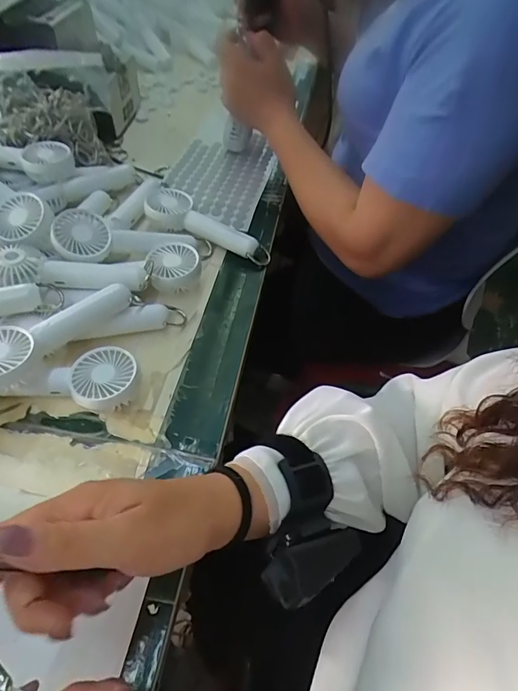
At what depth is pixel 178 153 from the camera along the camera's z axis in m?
0.619

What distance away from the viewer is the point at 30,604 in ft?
0.676

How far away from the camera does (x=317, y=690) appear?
0.888ft

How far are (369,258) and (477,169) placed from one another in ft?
0.430

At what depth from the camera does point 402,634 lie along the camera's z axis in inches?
8.68

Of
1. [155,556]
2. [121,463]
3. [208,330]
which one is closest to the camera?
[155,556]

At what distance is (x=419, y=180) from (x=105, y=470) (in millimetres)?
376

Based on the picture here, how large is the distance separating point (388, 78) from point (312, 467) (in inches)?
14.83

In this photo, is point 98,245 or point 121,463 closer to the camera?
point 121,463

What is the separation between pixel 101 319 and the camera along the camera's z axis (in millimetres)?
402

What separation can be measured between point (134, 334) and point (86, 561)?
9.73 inches

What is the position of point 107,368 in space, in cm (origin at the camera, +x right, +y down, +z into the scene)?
(-12.8, 1.9, 36.6)

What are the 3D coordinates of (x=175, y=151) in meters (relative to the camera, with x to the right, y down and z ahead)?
(-0.119, -0.278, 0.620)

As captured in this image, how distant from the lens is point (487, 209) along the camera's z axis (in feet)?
1.481

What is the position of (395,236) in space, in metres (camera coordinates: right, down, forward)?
(0.139, -0.111, 0.442)

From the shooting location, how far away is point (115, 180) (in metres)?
0.568

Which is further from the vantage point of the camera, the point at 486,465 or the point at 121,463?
the point at 121,463

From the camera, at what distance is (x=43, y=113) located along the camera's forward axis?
52.5 centimetres

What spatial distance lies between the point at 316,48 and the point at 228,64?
22.0 cm

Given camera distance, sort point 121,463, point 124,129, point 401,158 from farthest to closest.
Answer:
point 124,129, point 401,158, point 121,463

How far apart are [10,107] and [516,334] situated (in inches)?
59.68

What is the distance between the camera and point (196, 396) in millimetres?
390

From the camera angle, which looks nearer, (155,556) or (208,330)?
(155,556)
